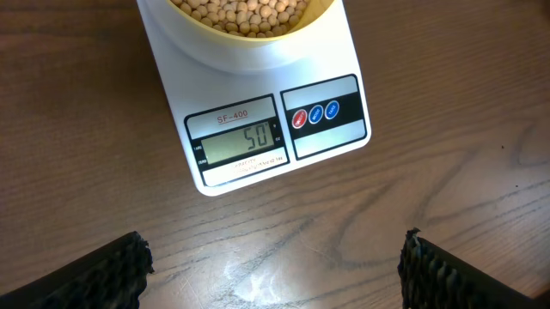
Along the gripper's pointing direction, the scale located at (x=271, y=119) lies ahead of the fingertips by 132 mm.
